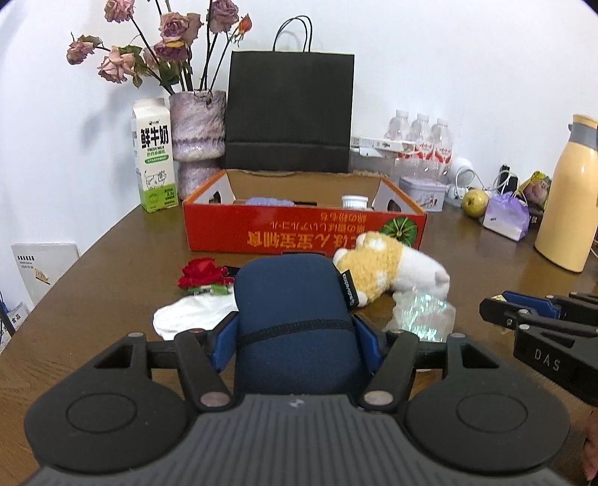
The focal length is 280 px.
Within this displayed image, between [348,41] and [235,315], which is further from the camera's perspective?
[348,41]

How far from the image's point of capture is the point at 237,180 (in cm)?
54.7

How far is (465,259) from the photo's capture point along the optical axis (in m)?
0.39

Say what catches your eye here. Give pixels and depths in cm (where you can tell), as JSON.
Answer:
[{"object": "red cardboard box", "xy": [299, 234], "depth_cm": 35.7}, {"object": "white cloth", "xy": [191, 316], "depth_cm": 23.8}, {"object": "navy fabric pouch", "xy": [293, 314], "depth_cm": 13.3}, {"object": "milk carton", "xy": [153, 155], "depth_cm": 47.7}, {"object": "white-capped jar", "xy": [354, 201], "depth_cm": 40.2}, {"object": "yellow flask", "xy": [568, 194]}]

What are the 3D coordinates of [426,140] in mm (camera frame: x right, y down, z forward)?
(332, -280, 622)

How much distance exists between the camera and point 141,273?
1.049ft

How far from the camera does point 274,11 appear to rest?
482 millimetres

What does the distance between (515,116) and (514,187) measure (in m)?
0.24

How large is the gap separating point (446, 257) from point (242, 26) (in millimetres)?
492

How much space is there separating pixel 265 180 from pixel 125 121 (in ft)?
1.41

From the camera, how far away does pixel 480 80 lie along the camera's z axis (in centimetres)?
56.1

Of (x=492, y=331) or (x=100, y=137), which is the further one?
(x=100, y=137)

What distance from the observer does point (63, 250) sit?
0.70m

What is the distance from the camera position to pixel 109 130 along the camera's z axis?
1.876 feet

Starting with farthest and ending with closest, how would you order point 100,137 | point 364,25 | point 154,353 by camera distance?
point 100,137 > point 364,25 > point 154,353

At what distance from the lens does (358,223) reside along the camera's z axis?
349 millimetres

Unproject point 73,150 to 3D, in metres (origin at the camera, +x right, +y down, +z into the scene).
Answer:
(-0.651, -0.287, 0.575)

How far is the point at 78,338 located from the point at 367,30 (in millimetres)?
800
